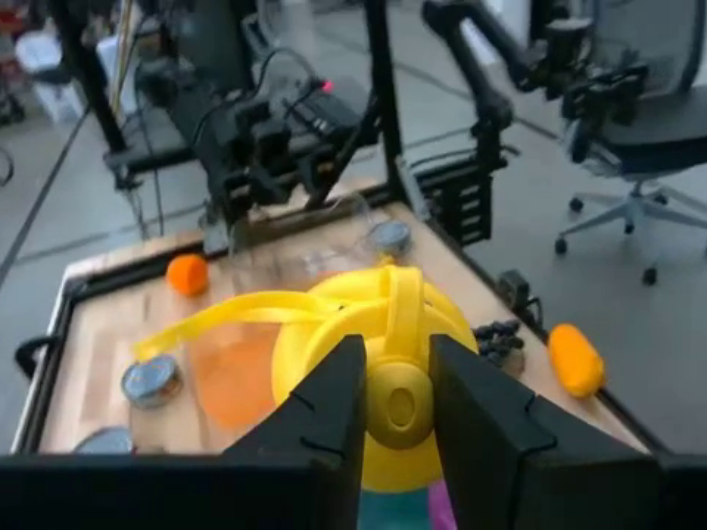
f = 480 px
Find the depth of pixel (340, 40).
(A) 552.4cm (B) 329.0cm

(A) 552.4cm

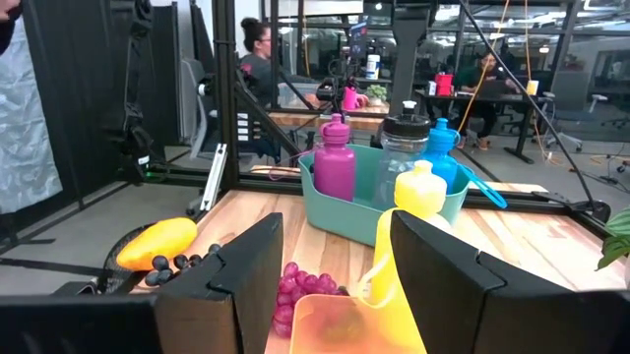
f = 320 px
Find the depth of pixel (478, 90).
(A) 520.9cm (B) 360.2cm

(B) 360.2cm

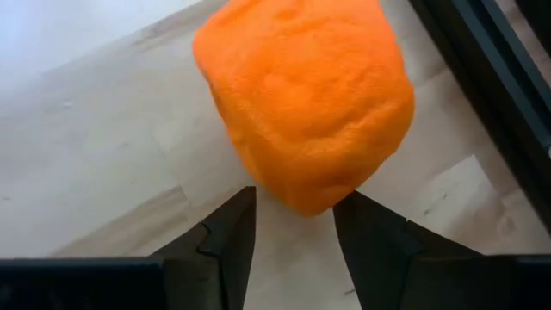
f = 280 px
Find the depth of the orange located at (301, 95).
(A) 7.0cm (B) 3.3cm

(A) 7.0cm

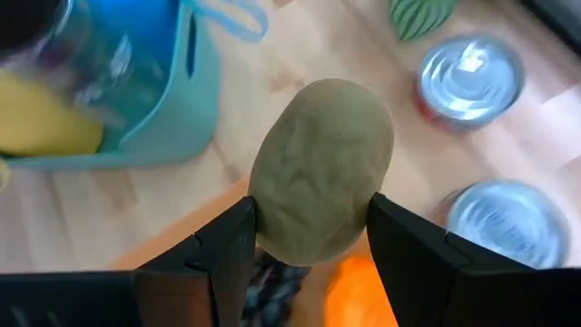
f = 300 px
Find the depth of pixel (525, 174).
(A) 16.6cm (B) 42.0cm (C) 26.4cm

(C) 26.4cm

